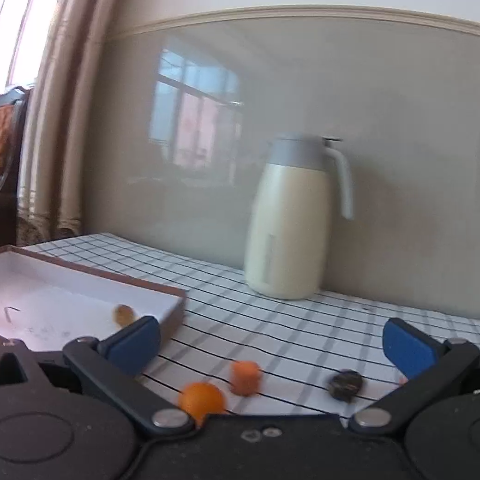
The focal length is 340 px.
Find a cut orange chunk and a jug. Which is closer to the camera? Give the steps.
Cut orange chunk: pixel (245, 377), depth ≈ 29.7 cm
Jug: pixel (290, 220), depth ≈ 53.6 cm
Compare the depths: 29.7 < 53.6
Closer to the camera: cut orange chunk
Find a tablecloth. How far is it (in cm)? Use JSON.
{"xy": [373, 317], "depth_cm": 52.9}
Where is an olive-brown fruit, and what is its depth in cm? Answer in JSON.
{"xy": [123, 314], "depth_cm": 37.4}
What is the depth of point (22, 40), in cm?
109.2
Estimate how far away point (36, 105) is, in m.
0.683
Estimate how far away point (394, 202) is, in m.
0.593
